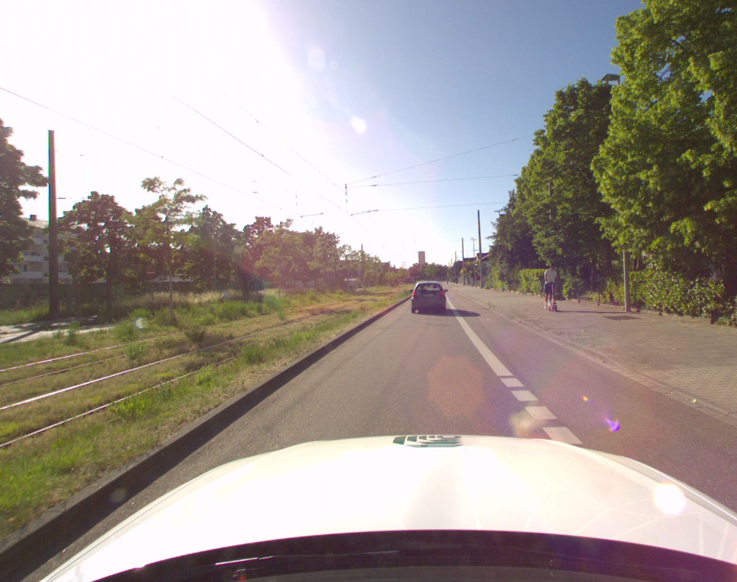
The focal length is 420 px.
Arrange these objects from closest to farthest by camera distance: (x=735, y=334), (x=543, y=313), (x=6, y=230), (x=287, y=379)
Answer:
(x=287, y=379), (x=735, y=334), (x=543, y=313), (x=6, y=230)

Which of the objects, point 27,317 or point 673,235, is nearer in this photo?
point 673,235

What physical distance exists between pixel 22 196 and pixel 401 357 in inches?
1102

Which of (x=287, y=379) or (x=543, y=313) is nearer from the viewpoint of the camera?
(x=287, y=379)

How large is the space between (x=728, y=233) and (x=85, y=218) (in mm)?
40587

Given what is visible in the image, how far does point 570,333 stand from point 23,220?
101 feet

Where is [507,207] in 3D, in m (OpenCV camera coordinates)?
(15.33, -8.98, 43.47)

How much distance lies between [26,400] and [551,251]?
19251mm

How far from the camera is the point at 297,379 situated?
6685mm

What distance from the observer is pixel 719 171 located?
26.2ft

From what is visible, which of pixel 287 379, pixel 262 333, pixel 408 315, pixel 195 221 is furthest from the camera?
pixel 195 221

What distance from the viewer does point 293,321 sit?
58.5ft

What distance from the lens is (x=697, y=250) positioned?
10.3 metres

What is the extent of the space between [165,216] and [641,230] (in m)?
17.9

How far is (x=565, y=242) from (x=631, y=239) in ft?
18.4

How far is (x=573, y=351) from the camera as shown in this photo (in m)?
8.19

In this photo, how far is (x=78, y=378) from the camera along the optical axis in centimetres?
828

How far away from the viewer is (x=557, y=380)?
19.3 feet

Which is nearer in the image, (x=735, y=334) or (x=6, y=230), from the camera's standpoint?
(x=735, y=334)

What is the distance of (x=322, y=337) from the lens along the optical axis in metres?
10.7

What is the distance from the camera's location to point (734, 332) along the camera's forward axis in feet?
27.0

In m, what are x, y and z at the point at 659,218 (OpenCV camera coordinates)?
(7.55, -1.84, 9.86)

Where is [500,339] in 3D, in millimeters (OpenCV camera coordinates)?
(3348, 1199, 10097)
